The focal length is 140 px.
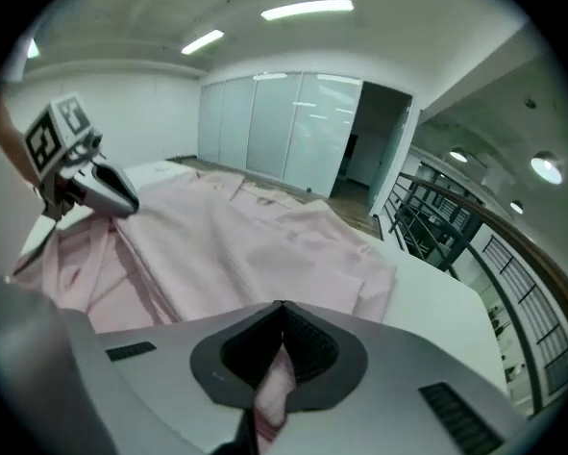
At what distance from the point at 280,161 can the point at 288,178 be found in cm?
41.4

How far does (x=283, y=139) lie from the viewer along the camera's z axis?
2683 mm

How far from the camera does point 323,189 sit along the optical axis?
2.797 metres

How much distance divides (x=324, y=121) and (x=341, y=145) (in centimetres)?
54.9

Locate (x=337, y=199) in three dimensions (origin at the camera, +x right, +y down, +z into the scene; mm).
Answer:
(1087, -567, 2794)

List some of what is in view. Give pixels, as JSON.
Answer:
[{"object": "fabric", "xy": [160, 229]}]

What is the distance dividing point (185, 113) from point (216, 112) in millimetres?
827

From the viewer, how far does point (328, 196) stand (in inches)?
110.95

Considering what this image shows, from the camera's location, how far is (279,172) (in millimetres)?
3029

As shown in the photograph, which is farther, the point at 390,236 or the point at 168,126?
the point at 168,126

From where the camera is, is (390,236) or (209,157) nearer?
(390,236)

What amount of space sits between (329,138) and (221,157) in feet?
8.960

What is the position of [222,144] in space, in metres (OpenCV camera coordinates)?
(-1.584, -2.138, 3.283)

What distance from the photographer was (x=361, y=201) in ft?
9.771

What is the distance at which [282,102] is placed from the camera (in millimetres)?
2332

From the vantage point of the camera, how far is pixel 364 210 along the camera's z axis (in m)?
2.605

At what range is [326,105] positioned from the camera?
211.0cm
